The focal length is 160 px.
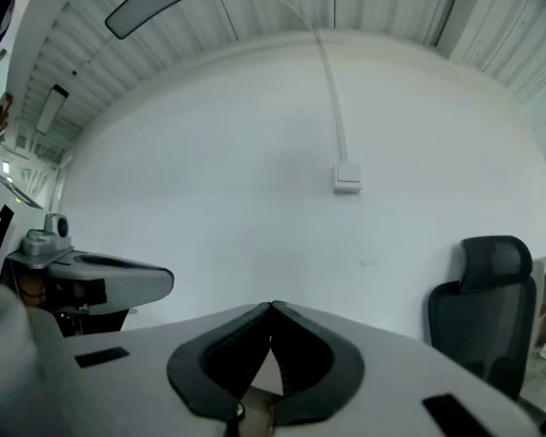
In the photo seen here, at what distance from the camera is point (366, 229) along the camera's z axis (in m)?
0.459

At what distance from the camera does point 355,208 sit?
1.566 feet

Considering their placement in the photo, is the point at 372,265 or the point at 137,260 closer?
the point at 372,265

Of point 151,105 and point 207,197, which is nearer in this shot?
point 207,197

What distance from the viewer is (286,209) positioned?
0.518 metres

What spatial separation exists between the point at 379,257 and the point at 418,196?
26.0 centimetres

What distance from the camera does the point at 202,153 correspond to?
0.630 m

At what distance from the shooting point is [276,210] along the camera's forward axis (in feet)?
1.717

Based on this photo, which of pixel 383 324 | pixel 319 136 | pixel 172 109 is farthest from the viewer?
pixel 172 109

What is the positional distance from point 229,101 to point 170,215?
60.2 cm

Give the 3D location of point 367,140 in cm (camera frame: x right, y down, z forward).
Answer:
(34.8, -28.6, 51.1)

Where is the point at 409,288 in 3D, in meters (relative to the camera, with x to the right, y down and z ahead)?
(0.432, 0.221, 0.396)

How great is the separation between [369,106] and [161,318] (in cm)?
124.5

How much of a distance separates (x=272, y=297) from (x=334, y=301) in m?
0.190

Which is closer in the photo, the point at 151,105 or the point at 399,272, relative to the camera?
the point at 399,272

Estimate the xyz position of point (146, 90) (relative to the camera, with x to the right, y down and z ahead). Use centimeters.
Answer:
(-106.4, -108.0, 92.9)

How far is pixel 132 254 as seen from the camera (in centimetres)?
61.3

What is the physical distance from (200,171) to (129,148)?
0.700m

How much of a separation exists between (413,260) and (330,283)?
28.6cm

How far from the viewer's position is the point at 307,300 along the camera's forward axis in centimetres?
45.2

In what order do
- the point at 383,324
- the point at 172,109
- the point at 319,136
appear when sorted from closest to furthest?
the point at 383,324 < the point at 319,136 < the point at 172,109

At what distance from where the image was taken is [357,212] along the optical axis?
0.475 metres

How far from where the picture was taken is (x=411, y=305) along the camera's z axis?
0.383 meters
